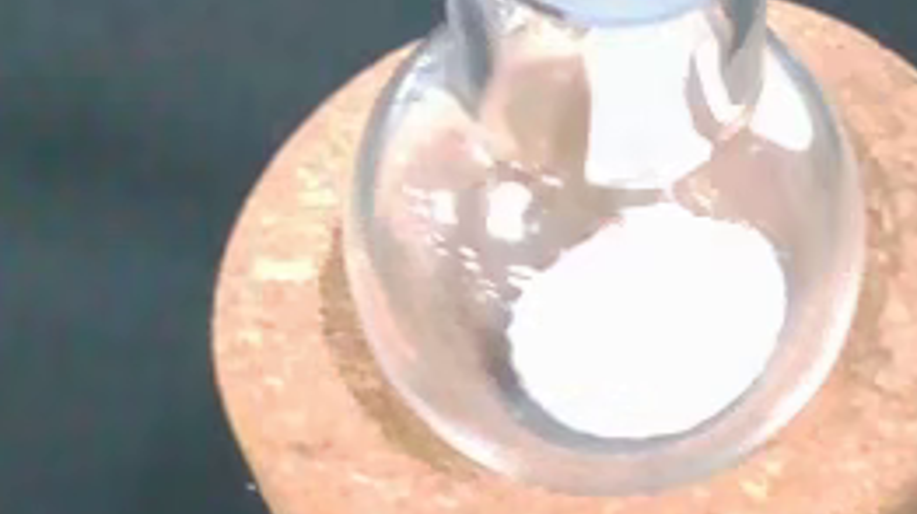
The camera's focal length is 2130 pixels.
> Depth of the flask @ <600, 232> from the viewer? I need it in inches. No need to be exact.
It's 7in away.
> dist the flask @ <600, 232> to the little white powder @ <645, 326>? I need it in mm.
I get 10mm.
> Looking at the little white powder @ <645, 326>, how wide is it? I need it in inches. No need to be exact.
roughly 1in
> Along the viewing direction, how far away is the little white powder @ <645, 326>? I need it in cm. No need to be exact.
Its depth is about 19cm.
